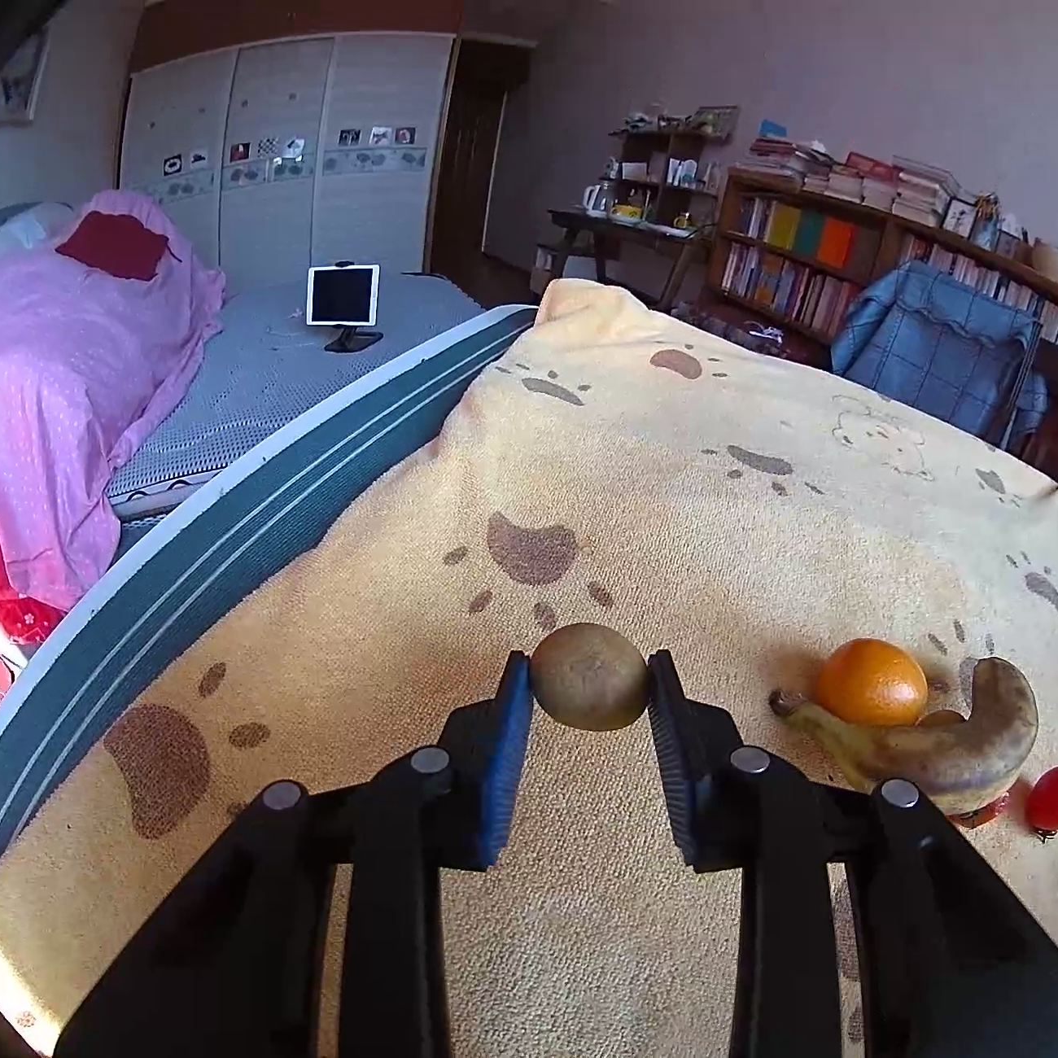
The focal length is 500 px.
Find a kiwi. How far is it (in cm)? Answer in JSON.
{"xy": [587, 674], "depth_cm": 10.9}
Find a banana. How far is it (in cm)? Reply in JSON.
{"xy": [971, 762], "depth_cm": 10.5}
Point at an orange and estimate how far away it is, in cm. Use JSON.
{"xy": [872, 681], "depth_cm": 14.6}
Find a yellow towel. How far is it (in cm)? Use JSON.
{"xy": [745, 512], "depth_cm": 24.2}
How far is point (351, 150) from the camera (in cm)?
225.9
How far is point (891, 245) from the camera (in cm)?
117.4
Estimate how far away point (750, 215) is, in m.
1.70
